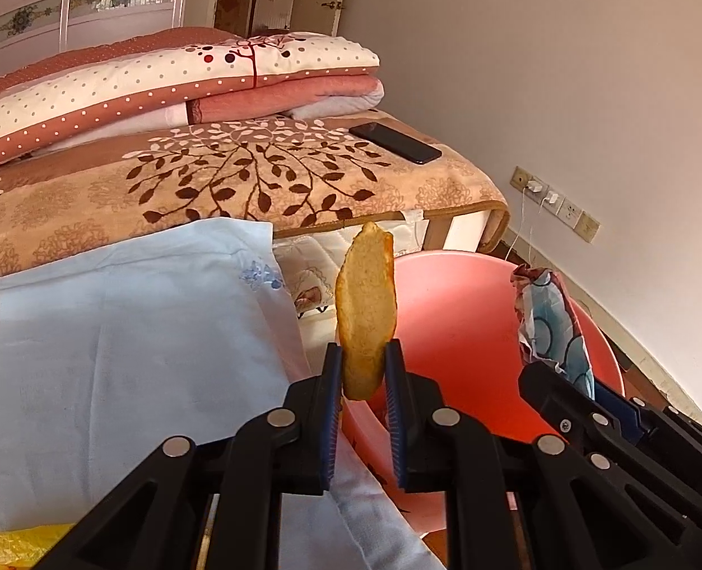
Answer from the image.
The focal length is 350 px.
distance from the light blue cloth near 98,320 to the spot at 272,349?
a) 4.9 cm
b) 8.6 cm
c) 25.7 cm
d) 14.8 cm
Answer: d
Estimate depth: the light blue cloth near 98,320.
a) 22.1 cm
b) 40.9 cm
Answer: a
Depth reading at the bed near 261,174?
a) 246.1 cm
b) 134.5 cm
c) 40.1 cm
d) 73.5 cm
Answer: c
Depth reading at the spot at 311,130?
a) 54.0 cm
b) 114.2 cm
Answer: a
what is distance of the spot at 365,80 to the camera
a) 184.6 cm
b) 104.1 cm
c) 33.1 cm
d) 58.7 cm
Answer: d
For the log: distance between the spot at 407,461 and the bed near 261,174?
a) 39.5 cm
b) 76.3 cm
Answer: a
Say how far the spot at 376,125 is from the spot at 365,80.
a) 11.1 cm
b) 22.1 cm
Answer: a
